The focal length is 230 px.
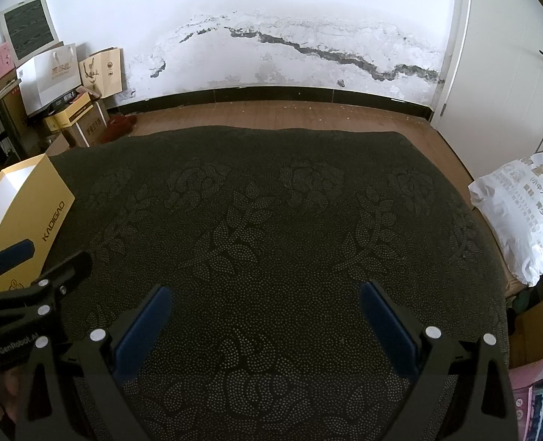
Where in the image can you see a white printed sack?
(523, 214)

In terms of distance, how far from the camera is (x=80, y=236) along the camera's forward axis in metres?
0.254

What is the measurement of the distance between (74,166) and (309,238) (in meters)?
0.502

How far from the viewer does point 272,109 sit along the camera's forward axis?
4.368 feet

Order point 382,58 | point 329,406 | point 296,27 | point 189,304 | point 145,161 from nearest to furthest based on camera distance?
1. point 329,406
2. point 189,304
3. point 145,161
4. point 296,27
5. point 382,58

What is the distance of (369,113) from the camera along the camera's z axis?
1.349m

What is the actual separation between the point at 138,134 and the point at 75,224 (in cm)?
124.4

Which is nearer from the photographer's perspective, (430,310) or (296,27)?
(430,310)

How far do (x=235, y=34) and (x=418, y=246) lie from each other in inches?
57.03

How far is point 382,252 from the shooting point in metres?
0.244

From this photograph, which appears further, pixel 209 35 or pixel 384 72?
pixel 384 72

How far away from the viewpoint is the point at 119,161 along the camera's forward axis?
35.3 cm

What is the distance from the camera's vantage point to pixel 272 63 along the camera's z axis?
120.6 centimetres

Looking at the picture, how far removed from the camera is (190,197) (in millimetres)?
296

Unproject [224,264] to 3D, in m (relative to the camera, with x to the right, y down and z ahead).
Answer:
(-0.050, 0.046, 0.238)

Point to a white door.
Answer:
(512, 66)

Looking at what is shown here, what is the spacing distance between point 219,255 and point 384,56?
62.65 inches

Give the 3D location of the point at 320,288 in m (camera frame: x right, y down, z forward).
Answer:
(0.049, 0.068, 0.221)

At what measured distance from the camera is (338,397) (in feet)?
0.507
